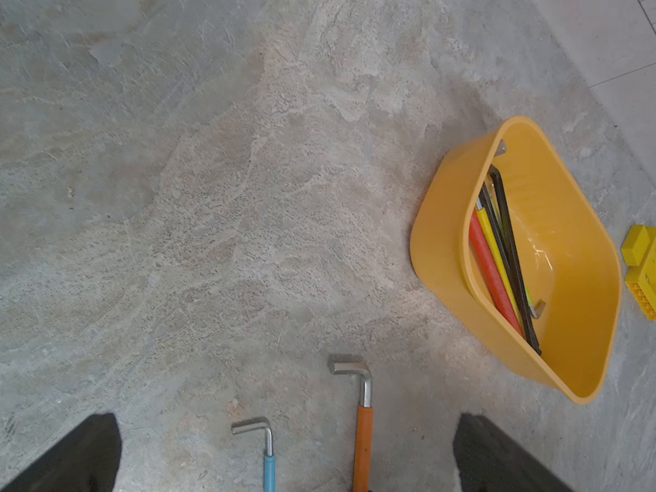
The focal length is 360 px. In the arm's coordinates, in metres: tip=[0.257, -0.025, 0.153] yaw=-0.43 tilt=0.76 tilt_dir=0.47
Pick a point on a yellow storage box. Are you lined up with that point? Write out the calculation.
Yellow storage box: pixel (566, 248)
Where the gripper would land, going straight down: (165, 333)
Error right in the image ≈ 0.418 m
Error up in the image ≈ 0.051 m
Image right, in the arm's axes = (cos(yaw), sin(yaw)) = (cos(-0.43), sin(-0.43)) = (0.909, -0.417)
Image up, in the arm's axes = (-sin(yaw), cos(yaw)) = (0.417, 0.909)
Move = error right * image right + error up * image up = 0.418 * (0.909, -0.417) + 0.051 * (0.417, 0.909) = (0.401, -0.128) m
Goal = tip + move = (0.257, -0.025) + (0.401, -0.128) = (0.658, -0.153) m
Distance to move = sqrt(0.401^2 + (-0.128)^2) = 0.421 m
Lined up (within 0.02 m)? 0.421 >= 0.02, so no
